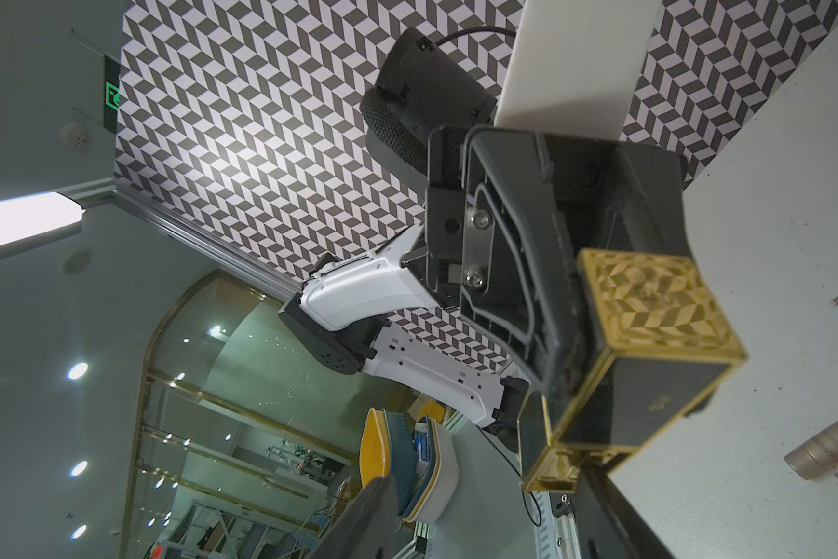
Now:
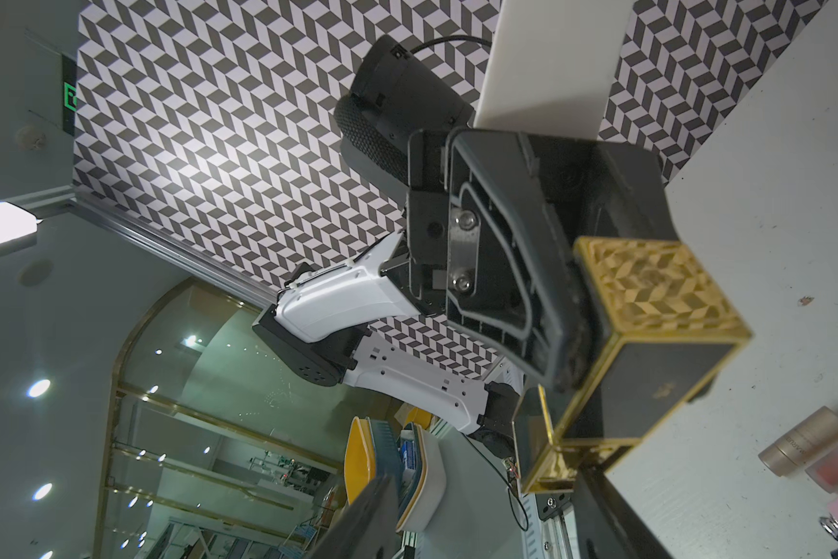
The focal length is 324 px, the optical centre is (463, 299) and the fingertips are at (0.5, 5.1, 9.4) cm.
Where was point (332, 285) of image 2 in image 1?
[355, 275]
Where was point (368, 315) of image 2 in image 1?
[388, 306]
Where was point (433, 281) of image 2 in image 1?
[449, 275]
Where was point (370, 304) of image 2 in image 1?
[390, 294]
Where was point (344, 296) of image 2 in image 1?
[366, 286]
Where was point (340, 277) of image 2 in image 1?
[362, 267]
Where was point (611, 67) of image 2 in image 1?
[636, 63]
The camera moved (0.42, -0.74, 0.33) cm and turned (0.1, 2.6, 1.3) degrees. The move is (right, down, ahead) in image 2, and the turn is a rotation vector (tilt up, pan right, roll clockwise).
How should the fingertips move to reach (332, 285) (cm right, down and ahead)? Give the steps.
In image 1: (355, 275)
Lens distortion: small
Without the rotation = (355, 275) rotated by (-0.1, -2.6, -1.3) degrees = (338, 278)
Disparity in y = 278 − 285 = -7 px, too small to triangulate
Depth ≈ 31.4 cm
Right of the camera ≈ -12.8 cm
Down from the camera ≈ -1.2 cm
Offset = (right, down, depth) − fingertips = (-12.8, -1.2, 31.4) − (0.5, 5.1, 9.4) = (-13.3, -6.3, 22.0) cm
Between the fingers? no
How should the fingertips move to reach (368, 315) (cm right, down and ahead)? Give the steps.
In image 1: (388, 306)
Lens distortion: small
Without the rotation = (388, 306) rotated by (-0.1, -2.6, -1.3) degrees = (373, 309)
Disparity in y = 309 − 315 = -6 px, too small to triangulate
Depth ≈ 32.4 cm
Right of the camera = (x − centre x) × depth / focal length = (368 − 463) × 32.4 / 324 = -9.5 cm
Down from the camera = (y − centre y) × depth / focal length = (315 − 299) × 32.4 / 324 = 1.6 cm
Offset = (right, down, depth) − fingertips = (-9.5, 1.6, 32.4) − (0.5, 5.1, 9.4) = (-10.0, -3.5, 23.0) cm
Between the fingers? no
